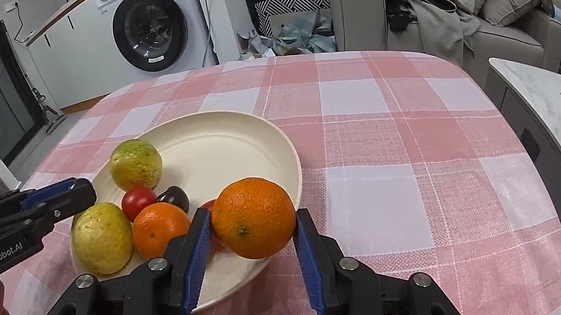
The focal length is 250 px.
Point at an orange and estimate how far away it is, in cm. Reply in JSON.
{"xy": [252, 214], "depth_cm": 10.5}
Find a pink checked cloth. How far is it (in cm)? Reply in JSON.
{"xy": [419, 178], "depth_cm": 16.4}
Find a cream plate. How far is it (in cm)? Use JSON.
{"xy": [207, 151], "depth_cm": 23.7}
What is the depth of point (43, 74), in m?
1.662
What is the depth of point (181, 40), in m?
1.158
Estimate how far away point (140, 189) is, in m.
0.181
